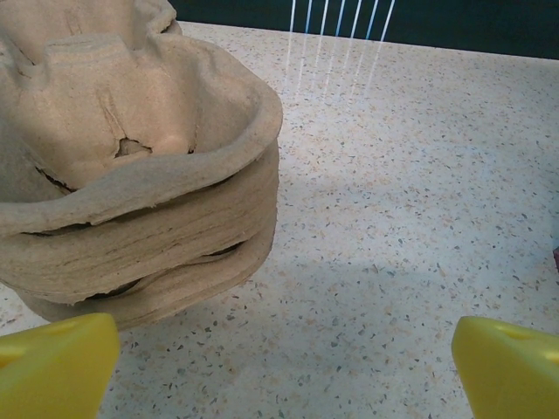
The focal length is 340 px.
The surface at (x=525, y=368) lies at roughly 6.7 cm from the camera.
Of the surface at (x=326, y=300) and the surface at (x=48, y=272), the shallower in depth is the surface at (x=48, y=272).
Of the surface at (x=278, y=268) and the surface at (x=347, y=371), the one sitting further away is the surface at (x=278, y=268).
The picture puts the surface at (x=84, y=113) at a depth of 13.9 cm.
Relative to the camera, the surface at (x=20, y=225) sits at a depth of 7.6 cm.
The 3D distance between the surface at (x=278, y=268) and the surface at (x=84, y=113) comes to 12.0 cm.
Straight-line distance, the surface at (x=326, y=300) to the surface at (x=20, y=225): 14.2 cm.
